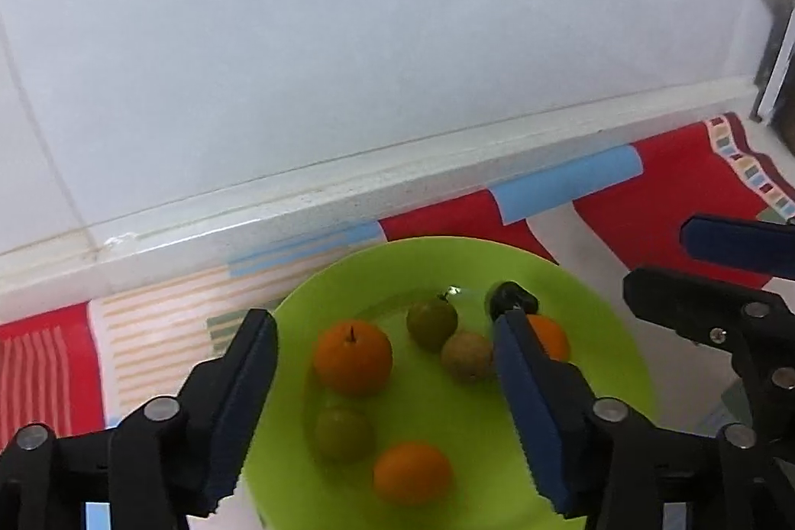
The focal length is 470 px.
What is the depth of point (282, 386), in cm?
22.4
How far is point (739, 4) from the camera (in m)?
0.35
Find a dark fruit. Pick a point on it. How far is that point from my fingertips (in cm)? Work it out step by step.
Where the fingertips would meet: at (384, 322), depth ~ 13.1 cm
Dark fruit: at (431, 321), depth ~ 24.2 cm
Ahead = object depth - fingertip depth = 24.2 - 13.1 = 11.1 cm
Right of the fingertips ~ 2.4 cm
Down from the fingertips ~ 2.9 cm
Straight-line distance = sqrt(ahead**2 + right**2 + down**2) = sqrt(11.1**2 + 2.4**2 + 2.9**2) = 11.7 cm
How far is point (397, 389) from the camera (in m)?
0.23
